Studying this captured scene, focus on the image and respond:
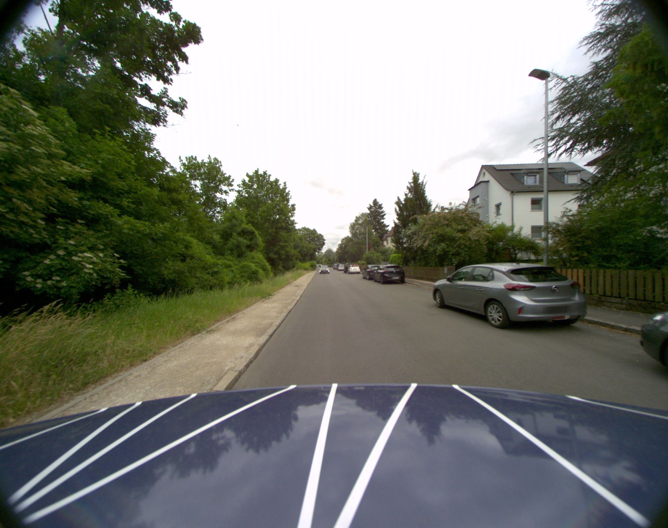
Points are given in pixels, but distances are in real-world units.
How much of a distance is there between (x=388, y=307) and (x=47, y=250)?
8.78 metres

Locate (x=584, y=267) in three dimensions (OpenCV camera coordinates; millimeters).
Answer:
(7588, 32, 7152)

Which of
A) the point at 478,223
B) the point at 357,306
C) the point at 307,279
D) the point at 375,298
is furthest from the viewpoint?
the point at 307,279

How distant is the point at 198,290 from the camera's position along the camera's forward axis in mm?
10448

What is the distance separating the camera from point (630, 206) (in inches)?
251

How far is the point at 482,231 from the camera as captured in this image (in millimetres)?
14038

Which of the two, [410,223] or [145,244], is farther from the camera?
[410,223]

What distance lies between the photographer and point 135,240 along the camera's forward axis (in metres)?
6.13

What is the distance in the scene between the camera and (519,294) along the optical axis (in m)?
4.75

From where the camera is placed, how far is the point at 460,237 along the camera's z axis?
46.1 ft

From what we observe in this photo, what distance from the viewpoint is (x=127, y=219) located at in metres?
6.94

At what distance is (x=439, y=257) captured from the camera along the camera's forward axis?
15.6 meters

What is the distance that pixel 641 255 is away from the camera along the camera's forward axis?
257 inches

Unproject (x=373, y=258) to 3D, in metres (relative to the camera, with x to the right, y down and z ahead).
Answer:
(6.11, -1.33, 37.52)

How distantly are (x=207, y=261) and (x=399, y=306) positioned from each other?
387 inches

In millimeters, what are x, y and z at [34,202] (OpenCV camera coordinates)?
(-5310, -1127, 4135)

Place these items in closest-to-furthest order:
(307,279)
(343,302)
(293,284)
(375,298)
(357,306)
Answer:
(357,306), (343,302), (375,298), (293,284), (307,279)

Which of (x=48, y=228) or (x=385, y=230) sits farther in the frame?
(x=385, y=230)

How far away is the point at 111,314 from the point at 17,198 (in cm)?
294

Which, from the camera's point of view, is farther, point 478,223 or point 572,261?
point 478,223

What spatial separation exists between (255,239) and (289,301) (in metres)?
11.2

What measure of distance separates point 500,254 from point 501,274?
18303 millimetres

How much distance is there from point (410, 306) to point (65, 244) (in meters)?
9.33
